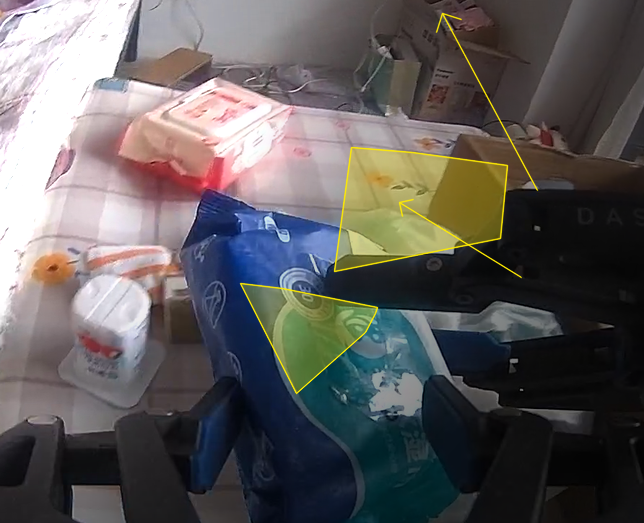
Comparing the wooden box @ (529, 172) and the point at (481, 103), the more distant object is the point at (481, 103).
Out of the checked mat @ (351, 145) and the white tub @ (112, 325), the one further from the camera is the checked mat.
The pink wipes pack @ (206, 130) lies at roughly 52 centimeters from the camera.
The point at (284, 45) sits 200 centimeters from the camera.
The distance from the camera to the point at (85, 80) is 62 centimeters.
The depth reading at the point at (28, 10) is 76 centimeters.
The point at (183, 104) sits 55 centimeters from the camera.
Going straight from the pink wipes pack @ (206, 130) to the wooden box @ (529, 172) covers 34 centimeters.
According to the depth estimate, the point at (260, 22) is 193 centimeters from the camera.
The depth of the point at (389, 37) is 197 centimeters.
